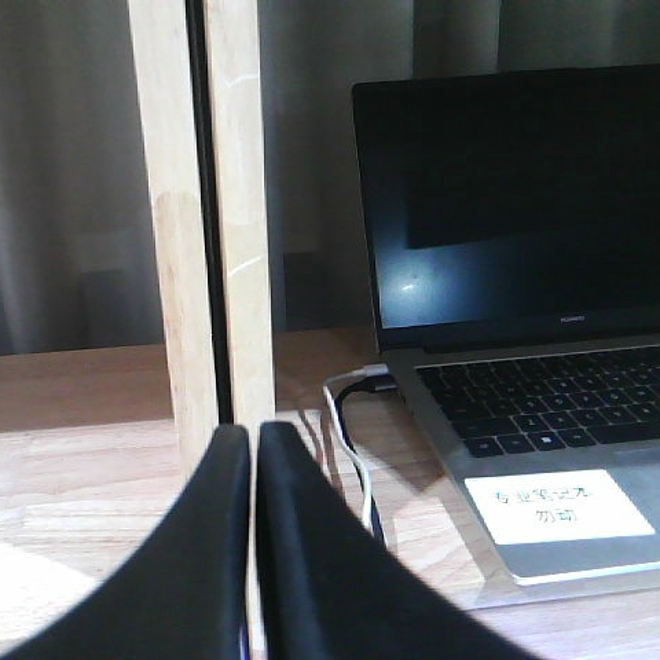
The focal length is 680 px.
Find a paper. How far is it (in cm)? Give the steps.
Location: (545, 508)
Edges: (481, 511), (630, 501)
Size in pixels = √((630 - 481)² + (511 - 501)²) = 149 px
Real size ≈ 7.5 cm
Depth = focal length × real size / size in pixels = 680 × 7.5 / 149 = 34.2 cm
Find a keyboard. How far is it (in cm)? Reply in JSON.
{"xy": [627, 395], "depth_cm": 43.4}
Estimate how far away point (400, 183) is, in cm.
50.7
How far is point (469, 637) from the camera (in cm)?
6.1
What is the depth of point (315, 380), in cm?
49.3
